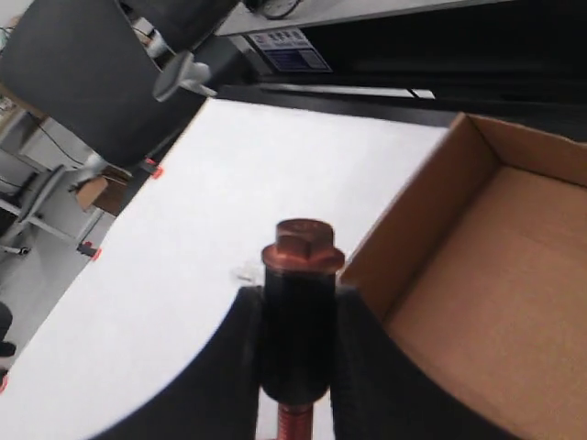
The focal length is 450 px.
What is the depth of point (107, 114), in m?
1.437
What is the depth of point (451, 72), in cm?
38.3
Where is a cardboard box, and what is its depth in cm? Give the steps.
Position in the image: (470, 270)
Opposite edges: (464, 115), (464, 402)
Apparent size = 402 - 115 = 287 px
Real size ≈ 15.5 cm
Depth = focal length × real size / apparent size = 450 × 15.5 / 287 = 24.3 cm
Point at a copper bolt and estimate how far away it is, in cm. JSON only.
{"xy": [304, 249], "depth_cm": 10.1}
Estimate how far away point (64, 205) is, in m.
3.133
